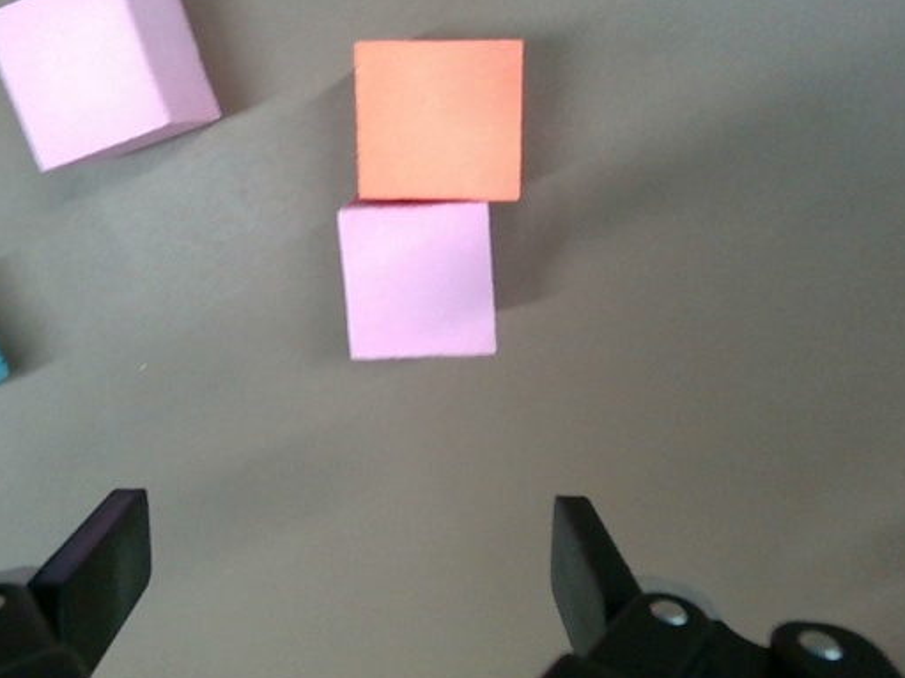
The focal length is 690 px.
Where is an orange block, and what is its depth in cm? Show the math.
Pixel: (438, 100)
Edges: (358, 120), (521, 120)
Size in pixels = 521 - 358 = 163 px
Actual size ~ 6.2 cm
Depth = focal length * actual size / size in pixels = 690 * 6.2 / 163 = 26.2 cm
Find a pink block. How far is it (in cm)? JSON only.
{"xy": [96, 59], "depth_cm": 26.7}
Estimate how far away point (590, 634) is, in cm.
11.9
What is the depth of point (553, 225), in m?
0.326
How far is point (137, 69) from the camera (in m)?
0.266
